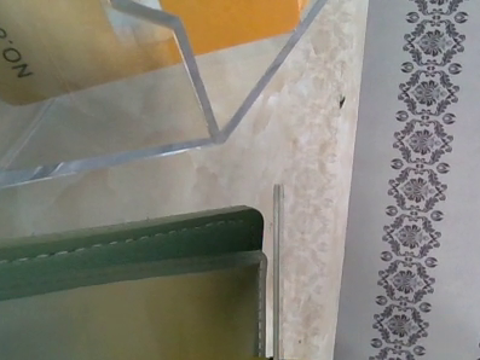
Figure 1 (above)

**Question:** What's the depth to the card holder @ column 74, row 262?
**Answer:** 8.9 cm

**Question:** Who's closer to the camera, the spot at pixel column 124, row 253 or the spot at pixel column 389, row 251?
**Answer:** The spot at pixel column 124, row 253

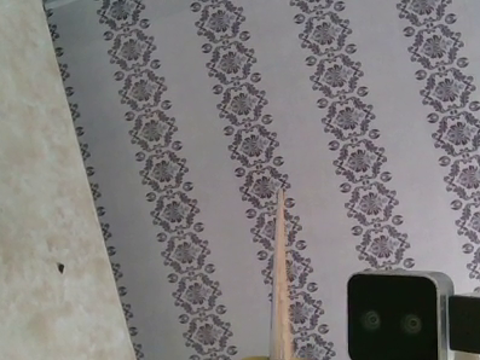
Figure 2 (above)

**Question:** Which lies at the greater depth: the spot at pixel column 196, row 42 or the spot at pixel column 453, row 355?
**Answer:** The spot at pixel column 196, row 42

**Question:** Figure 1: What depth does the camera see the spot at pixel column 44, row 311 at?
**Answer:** 9.0 cm

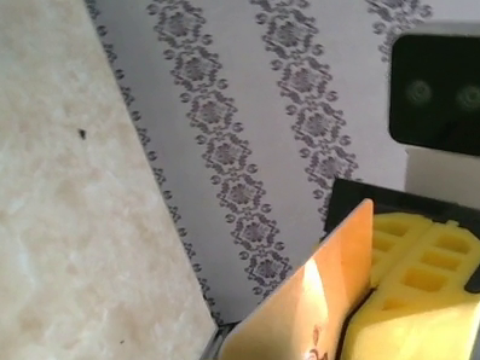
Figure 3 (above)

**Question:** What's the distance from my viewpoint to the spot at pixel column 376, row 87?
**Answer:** 59.7 cm

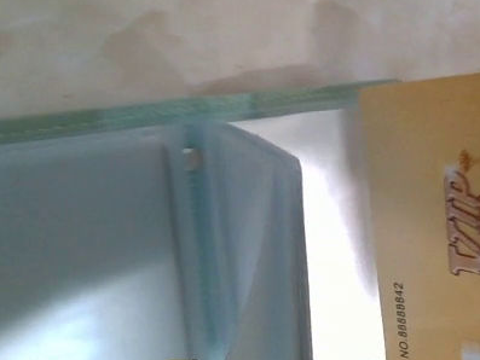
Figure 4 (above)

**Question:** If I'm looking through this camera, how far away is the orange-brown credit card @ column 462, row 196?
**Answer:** 11.5 cm

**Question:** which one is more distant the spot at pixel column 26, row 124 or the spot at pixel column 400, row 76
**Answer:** The spot at pixel column 400, row 76

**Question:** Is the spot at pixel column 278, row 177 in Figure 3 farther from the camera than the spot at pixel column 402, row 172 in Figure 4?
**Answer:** Yes

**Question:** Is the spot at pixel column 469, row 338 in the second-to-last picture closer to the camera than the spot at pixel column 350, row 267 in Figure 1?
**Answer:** Yes

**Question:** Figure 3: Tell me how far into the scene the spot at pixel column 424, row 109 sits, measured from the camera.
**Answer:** 16.7 cm

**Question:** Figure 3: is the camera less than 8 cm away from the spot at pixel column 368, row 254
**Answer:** No

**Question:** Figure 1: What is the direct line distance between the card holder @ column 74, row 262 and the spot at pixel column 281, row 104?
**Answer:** 19.2 cm

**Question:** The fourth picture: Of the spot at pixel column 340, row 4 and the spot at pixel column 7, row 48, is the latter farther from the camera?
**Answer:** No

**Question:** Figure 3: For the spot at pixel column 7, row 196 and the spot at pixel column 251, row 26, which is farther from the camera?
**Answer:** The spot at pixel column 251, row 26

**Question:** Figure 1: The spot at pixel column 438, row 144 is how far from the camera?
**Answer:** 57.4 cm

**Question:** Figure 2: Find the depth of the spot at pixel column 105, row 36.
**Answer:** 71.4 cm

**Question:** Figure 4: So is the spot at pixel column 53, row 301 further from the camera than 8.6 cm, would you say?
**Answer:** Yes

